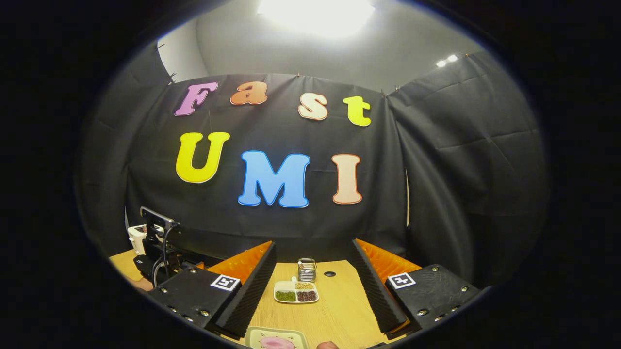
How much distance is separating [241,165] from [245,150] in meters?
0.08

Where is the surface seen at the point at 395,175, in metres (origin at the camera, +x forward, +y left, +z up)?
(0.785, -0.475, 0.013)

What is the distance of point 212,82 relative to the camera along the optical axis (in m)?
0.70

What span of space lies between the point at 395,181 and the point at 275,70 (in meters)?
1.31

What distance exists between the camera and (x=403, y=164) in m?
0.81

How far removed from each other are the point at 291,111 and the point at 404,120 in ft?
2.34

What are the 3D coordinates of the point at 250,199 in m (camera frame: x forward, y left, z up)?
(0.638, 0.272, -0.109)

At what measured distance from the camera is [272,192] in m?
0.67

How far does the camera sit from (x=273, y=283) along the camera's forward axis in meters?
0.46

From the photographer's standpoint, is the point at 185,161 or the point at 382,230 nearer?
the point at 185,161

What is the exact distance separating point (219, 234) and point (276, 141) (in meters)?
0.58

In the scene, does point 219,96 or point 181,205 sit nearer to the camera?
point 181,205

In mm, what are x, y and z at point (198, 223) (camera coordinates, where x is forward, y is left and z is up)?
(558, 540, -245)

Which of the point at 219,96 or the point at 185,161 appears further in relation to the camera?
the point at 219,96

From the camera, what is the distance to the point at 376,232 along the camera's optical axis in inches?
28.64

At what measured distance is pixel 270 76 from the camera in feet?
2.65

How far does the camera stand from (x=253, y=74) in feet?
2.59

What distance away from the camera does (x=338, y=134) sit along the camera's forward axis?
0.80 metres

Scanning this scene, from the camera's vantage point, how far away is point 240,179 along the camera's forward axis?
64.5 centimetres

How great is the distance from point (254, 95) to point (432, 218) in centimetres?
124.7

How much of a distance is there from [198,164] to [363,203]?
86.2 cm
